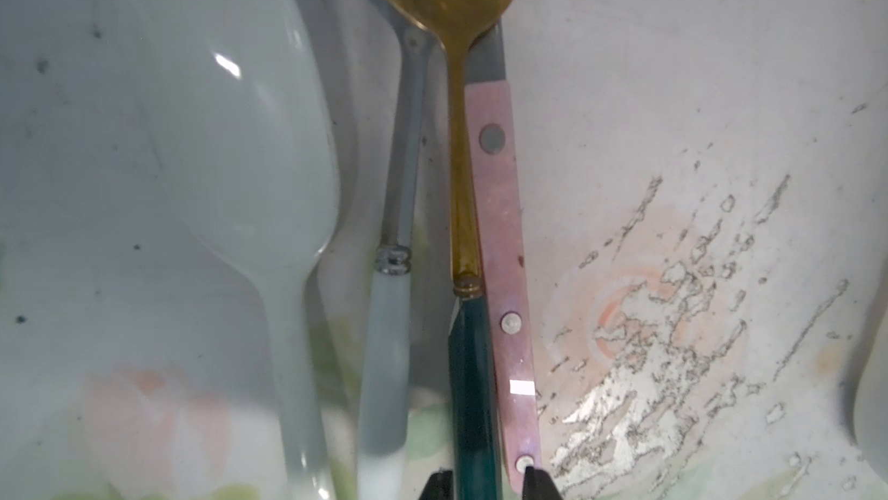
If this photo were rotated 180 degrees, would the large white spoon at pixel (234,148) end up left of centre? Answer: no
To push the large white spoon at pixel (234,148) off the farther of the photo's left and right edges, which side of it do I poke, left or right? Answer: left
